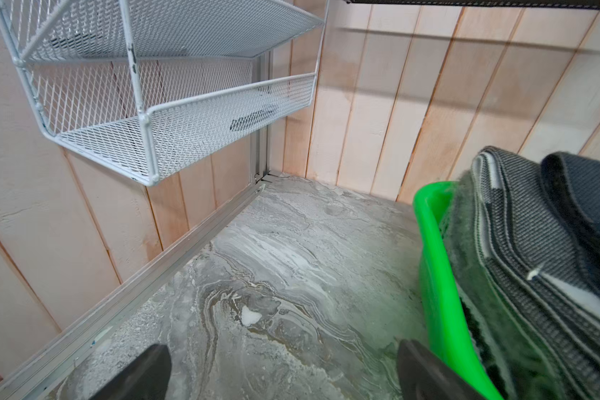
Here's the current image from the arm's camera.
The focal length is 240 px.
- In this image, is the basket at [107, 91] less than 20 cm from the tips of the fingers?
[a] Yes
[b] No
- [b]
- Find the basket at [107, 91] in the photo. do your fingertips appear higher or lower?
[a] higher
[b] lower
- [b]
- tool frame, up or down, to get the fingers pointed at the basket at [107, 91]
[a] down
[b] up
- [b]
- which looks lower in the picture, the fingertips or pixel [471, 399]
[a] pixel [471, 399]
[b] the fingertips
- [a]
